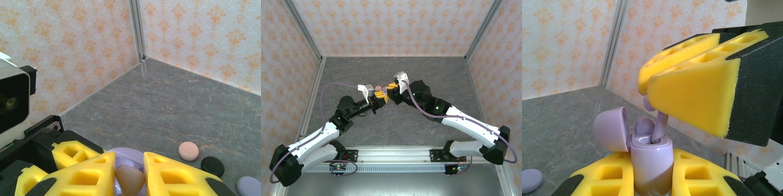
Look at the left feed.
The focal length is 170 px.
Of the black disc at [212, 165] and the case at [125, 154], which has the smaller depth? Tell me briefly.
Looks like the case.
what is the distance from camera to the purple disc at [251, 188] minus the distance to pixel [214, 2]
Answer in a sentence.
Depth difference is -7.0 inches.
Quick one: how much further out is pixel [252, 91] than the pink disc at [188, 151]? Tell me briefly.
5.9 inches more distance.
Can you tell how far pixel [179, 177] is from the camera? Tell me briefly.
About 2.8 inches.
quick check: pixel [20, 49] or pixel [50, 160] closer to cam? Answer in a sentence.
That's pixel [50, 160].
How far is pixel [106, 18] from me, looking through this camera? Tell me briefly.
Around 27.5 inches.
